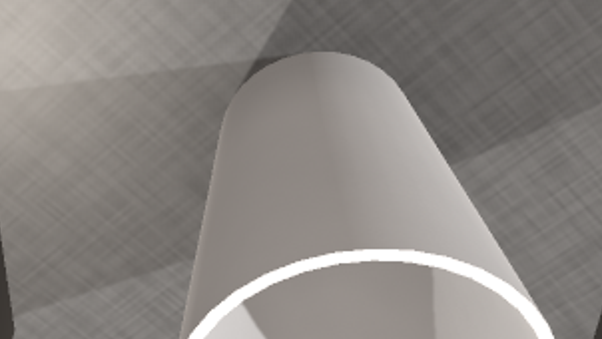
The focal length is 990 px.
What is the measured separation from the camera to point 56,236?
33.2 centimetres

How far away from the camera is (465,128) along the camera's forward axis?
32.1 cm

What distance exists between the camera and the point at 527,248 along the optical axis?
0.351 metres

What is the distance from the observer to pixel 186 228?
33.5 centimetres
